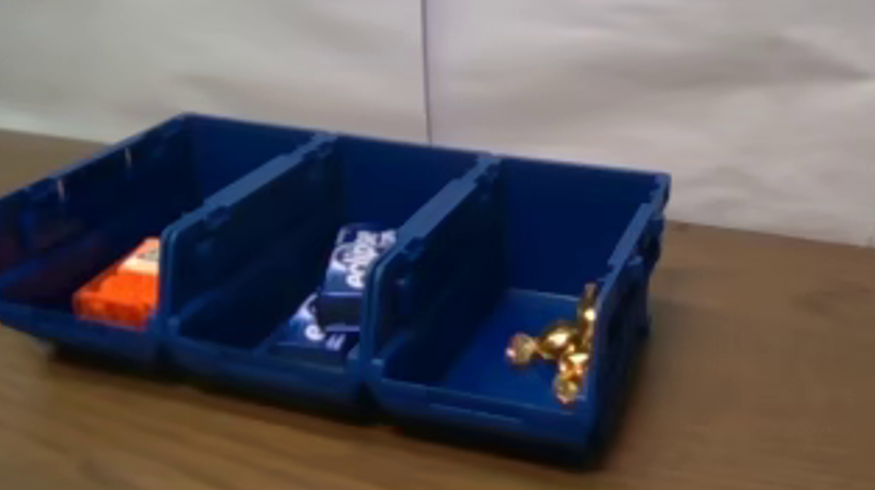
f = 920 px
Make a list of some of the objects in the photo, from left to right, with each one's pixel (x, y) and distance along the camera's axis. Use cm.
- orange candy packet: [126, 293], 44.2 cm
- gold wrapped candy: [567, 343], 44.8 cm

